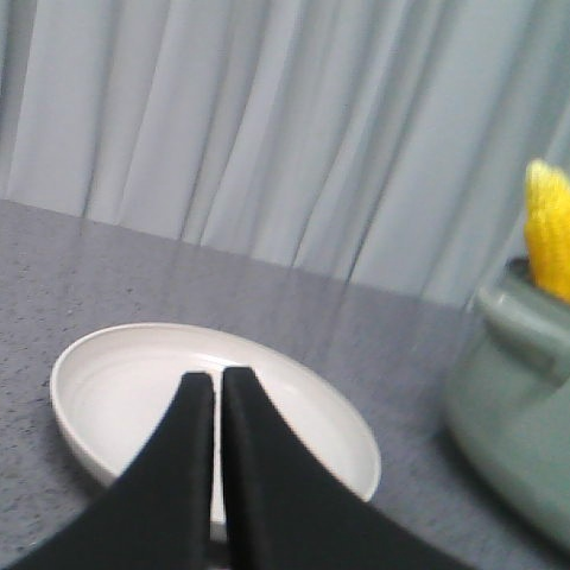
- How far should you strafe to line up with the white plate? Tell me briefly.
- Maybe 2.4 inches left.
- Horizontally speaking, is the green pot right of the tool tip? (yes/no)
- Yes.
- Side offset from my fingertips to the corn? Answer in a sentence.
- That's 8.8 inches right.
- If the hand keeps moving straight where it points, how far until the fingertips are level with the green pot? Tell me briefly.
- 7.9 inches more.
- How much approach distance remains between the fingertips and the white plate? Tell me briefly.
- 8.8 inches forward.
